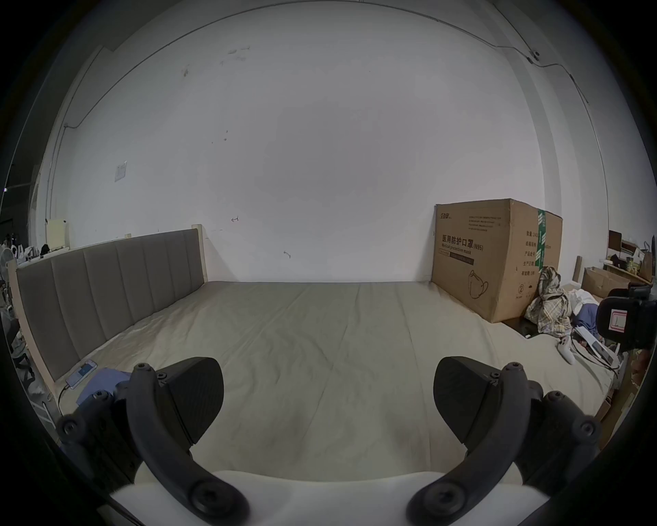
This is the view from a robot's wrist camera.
**From this vantage point, how far off is point (262,195)?**
106.2 centimetres

**If I'm looking through this camera, how far away is point (234,217)?**
108.9 centimetres

**distance from point (262,195) to point (234,217)?**
22.4 centimetres

**Give me the depth of point (356,350).**
51.8 centimetres

**How far away does point (352,396) sit from the point where this was shot?**
35.1 centimetres

**What's the camera depth reading for point (340,261)?**
114.3 centimetres

